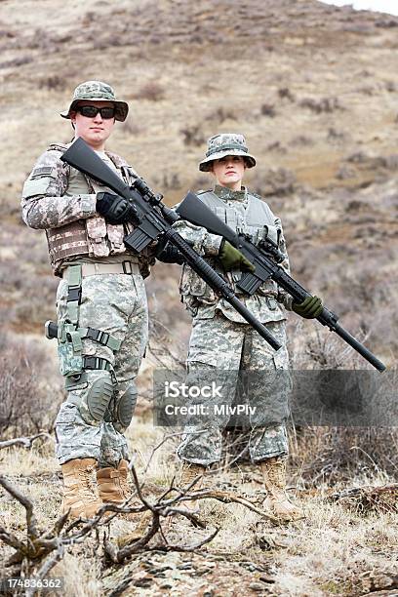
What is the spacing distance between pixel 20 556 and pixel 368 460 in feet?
18.7

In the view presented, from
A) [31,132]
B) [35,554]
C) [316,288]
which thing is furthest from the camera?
[31,132]

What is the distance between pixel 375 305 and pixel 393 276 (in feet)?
13.5

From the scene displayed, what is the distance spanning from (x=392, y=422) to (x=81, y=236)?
4.06m

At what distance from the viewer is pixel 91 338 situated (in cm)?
736

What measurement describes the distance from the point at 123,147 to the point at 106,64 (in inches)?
648

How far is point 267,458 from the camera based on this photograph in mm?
8336

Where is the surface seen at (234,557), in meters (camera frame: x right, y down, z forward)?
(0.14, 1.05, 6.16)

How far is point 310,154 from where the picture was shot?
55312 millimetres

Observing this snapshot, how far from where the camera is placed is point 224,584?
218 inches

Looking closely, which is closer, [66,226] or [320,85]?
[66,226]

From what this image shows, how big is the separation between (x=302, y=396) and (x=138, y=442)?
1.95 meters

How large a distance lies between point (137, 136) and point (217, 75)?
13.1 meters

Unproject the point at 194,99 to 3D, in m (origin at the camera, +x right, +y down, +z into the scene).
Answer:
(-0.18, -8.36, 63.91)

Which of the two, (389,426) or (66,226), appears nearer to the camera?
(66,226)

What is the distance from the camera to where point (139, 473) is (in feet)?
34.4

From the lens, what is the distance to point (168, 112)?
6097 centimetres

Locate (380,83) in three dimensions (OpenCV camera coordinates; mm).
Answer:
(7795, -9217, 65375)

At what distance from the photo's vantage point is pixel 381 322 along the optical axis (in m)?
19.9

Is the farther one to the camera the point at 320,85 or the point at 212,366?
the point at 320,85

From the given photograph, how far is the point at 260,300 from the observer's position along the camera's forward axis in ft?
28.1

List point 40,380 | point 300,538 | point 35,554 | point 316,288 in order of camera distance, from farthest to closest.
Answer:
1. point 316,288
2. point 40,380
3. point 300,538
4. point 35,554

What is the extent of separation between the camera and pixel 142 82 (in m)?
65.7
